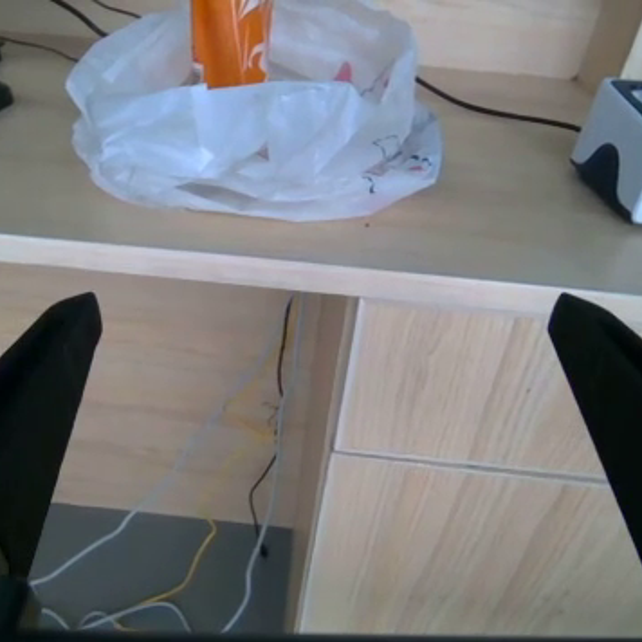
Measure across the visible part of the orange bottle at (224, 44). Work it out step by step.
Real span: about 5.5 cm
Endpoints: (193, 44), (267, 44)
Span in the image = 267 - 193 = 74 px
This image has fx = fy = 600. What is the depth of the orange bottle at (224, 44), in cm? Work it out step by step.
Depth = focal length * real span / span in the image = 600 * 5.5 / 74 = 44.6 cm
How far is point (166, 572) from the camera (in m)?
1.187
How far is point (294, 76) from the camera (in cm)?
56.8
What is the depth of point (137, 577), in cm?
117.9
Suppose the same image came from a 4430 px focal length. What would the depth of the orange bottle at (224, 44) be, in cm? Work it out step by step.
Depth = focal length * real span / span in the image = 4430 * 5.5 / 74 = 329.3 cm
